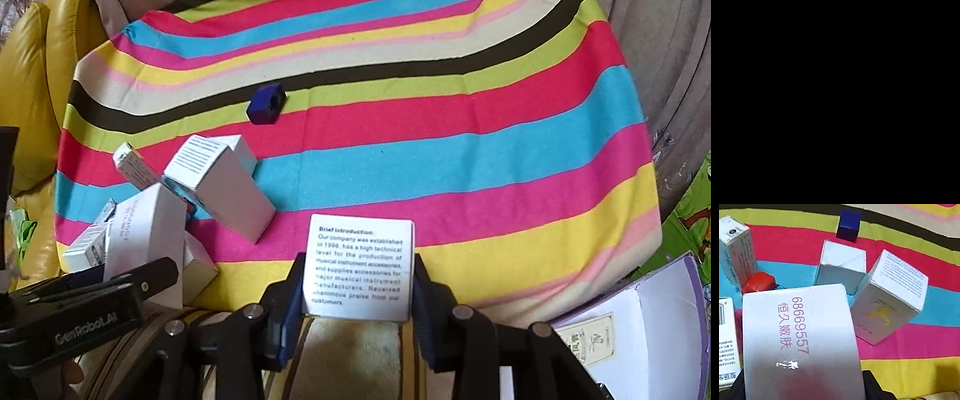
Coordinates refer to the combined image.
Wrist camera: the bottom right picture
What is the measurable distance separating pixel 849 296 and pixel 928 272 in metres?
0.15

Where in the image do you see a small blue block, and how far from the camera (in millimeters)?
[849, 225], 241 millimeters

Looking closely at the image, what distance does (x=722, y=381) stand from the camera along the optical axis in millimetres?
103

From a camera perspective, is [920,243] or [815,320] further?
[920,243]

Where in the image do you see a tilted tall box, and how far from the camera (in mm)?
(733, 252), 130 mm

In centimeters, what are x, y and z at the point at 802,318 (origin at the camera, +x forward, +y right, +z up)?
(10.8, -2.1, -1.0)

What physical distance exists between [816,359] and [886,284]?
63mm

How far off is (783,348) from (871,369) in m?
0.11

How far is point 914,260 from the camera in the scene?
0.28m

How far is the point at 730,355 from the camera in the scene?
4.42 inches

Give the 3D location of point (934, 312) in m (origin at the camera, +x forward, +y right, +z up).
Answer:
(0.241, 0.131, -0.012)

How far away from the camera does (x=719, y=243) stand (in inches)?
4.89

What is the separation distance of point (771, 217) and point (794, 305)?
7.75 inches

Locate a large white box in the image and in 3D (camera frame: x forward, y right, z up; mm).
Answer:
(802, 355), at (98, -19, -28)

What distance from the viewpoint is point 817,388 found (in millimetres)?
92

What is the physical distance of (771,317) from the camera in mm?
105

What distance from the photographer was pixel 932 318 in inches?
9.23

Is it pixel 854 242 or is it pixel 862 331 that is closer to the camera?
pixel 862 331

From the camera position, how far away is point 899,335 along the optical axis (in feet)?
0.68

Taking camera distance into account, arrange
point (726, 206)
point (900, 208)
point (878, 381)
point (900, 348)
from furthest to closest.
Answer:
point (900, 208)
point (726, 206)
point (900, 348)
point (878, 381)

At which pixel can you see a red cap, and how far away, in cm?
(759, 283), 15.3 cm
